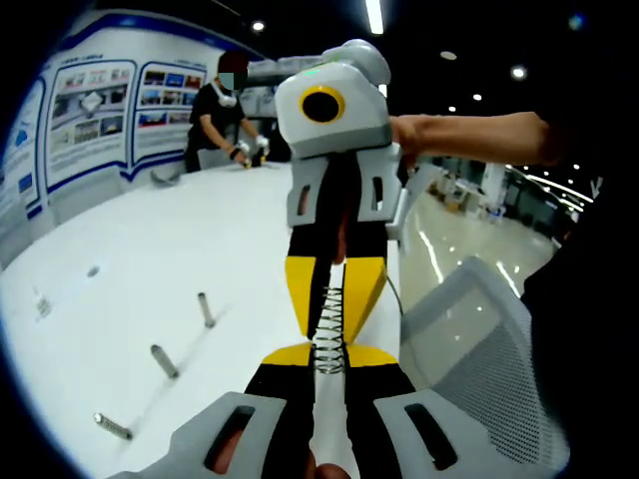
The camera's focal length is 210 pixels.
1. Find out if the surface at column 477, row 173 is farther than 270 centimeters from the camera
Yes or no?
Yes
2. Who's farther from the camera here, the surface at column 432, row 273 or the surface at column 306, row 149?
The surface at column 432, row 273 lies farther out.
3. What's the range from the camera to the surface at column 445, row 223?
Looks like 364.2 centimeters.
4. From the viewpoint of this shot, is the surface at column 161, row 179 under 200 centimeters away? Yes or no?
Yes
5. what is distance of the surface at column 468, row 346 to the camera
20.0 centimeters, roughly.
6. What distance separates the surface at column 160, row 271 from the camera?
It's about 31.7 centimeters away.
